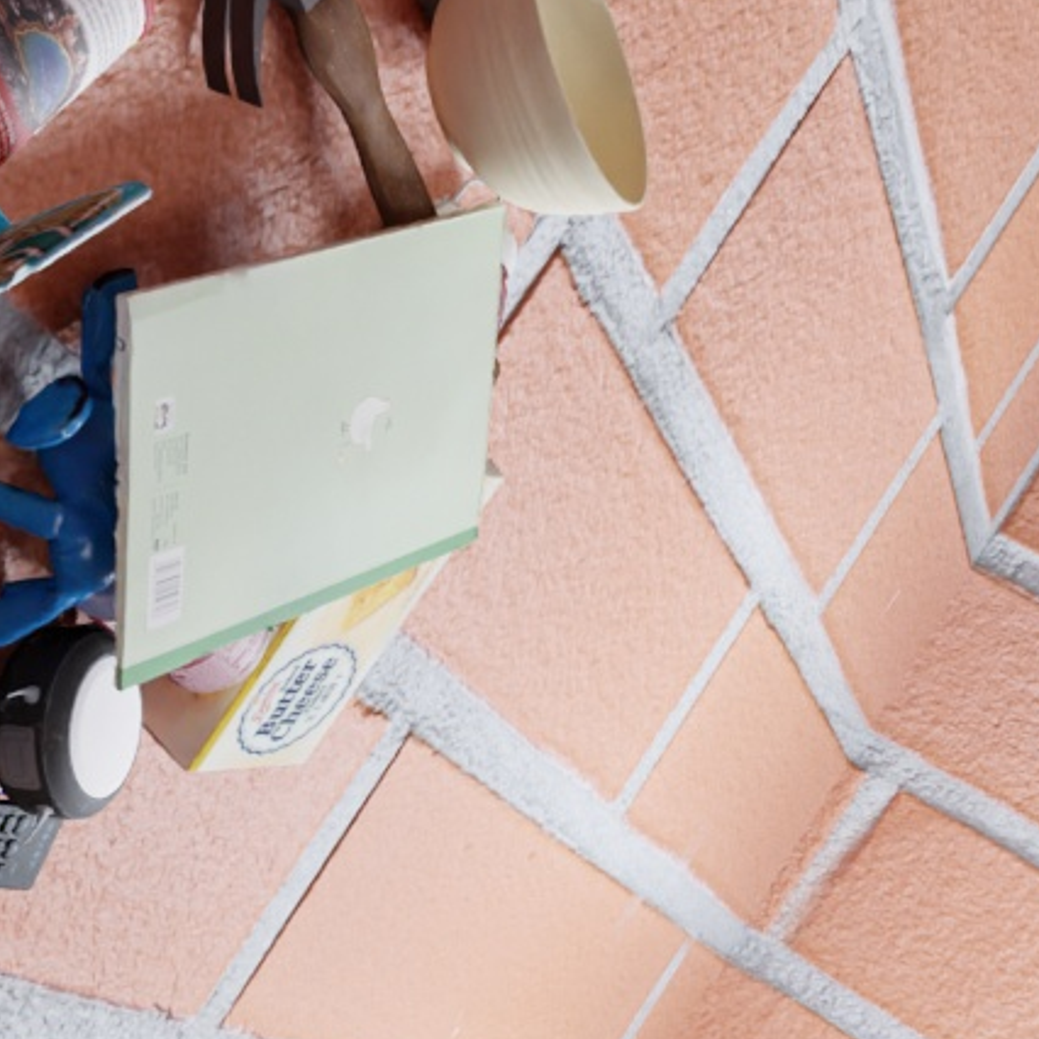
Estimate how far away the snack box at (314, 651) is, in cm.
117.2
